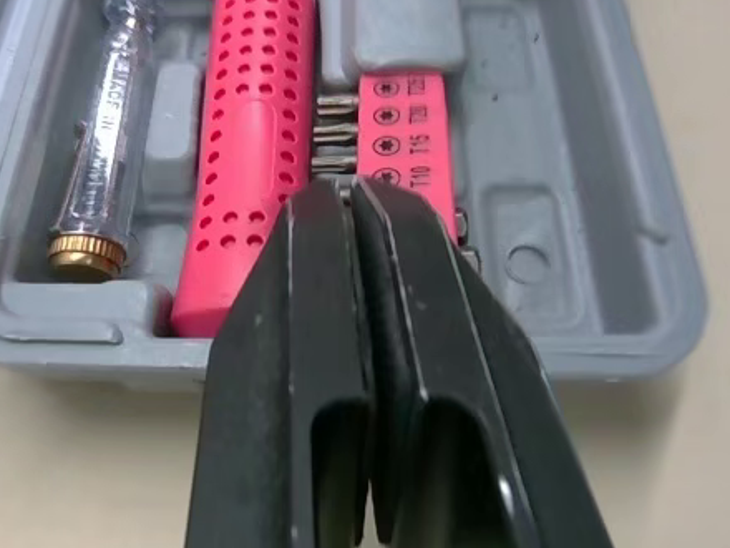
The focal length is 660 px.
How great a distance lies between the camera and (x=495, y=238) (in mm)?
120

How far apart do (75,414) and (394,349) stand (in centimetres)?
7.1

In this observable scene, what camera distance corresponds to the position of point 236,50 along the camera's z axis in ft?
0.41

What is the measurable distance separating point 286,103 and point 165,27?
1.65 inches

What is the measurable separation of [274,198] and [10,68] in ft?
0.20

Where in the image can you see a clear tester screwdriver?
(108,115)

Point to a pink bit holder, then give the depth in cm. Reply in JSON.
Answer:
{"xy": [412, 135], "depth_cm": 11.8}

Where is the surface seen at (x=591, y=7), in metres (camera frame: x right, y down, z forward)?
(0.045, -0.053, 0.130)

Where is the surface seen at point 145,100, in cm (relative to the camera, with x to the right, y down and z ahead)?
(-4.6, -3.6, 13.0)

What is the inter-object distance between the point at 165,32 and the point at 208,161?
0.04 m

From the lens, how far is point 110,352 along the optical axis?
0.320ft

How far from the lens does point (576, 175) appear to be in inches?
4.96

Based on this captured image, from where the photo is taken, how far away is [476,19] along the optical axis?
14.6cm

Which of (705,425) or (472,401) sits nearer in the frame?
(472,401)

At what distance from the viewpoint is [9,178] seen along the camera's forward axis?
0.361 ft

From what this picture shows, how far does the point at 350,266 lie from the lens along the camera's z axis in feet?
0.24

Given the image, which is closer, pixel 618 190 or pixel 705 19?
pixel 618 190

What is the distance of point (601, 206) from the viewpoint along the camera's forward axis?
0.12 m

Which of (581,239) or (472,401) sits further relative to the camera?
(581,239)
